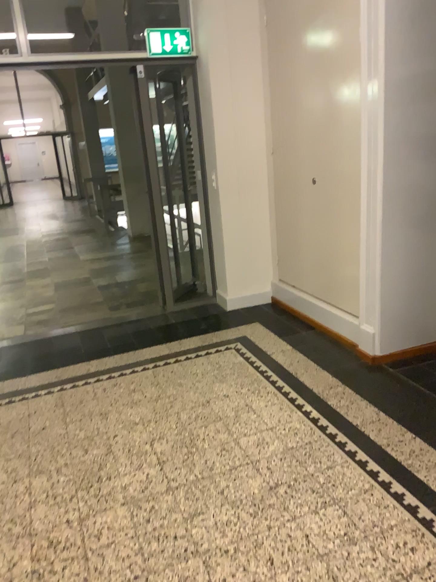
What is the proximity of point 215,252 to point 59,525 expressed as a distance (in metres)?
2.71

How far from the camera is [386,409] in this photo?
2.62 meters

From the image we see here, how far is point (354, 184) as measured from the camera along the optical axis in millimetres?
3057

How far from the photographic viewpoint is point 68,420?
280 cm

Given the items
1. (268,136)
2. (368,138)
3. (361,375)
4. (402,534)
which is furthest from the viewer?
(268,136)

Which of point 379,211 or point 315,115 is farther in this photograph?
point 315,115

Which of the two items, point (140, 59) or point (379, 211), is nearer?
point (379, 211)

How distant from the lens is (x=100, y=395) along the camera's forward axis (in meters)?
3.06

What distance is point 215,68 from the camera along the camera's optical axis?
3.80 m

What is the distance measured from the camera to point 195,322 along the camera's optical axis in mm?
4188

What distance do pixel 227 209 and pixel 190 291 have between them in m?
1.04

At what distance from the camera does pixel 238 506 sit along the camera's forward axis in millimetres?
2029

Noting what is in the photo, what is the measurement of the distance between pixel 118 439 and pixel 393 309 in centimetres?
184

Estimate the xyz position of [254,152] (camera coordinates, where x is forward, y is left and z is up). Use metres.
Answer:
(4.12, -0.32, 1.13)

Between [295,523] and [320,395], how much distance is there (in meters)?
1.00

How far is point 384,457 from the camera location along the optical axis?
2250 millimetres

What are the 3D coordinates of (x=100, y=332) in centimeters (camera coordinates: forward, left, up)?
(413, 100, -40)

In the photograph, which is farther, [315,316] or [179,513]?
[315,316]

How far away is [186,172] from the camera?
193 inches

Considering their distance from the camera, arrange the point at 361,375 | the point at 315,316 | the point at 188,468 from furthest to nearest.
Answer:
the point at 315,316
the point at 361,375
the point at 188,468

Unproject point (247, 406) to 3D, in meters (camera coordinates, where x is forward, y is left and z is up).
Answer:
(2.79, -0.18, -0.71)

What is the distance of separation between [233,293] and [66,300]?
178cm

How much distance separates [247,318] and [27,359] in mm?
1810
